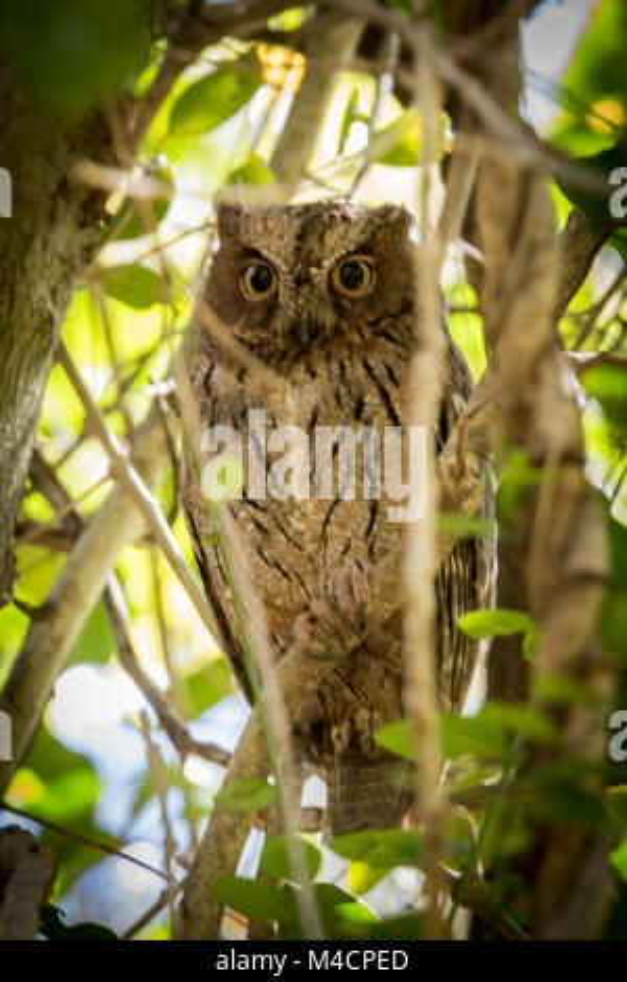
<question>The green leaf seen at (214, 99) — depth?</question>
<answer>In camera coordinates, the green leaf seen at (214, 99) has a depth of 46.6 cm.</answer>
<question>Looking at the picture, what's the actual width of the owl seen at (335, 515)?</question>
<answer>Edge to edge, the owl seen at (335, 515) spans 8.9 cm.</answer>
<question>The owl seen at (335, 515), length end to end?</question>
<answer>Tip to tip, the owl seen at (335, 515) measures about 21.0 cm.</answer>
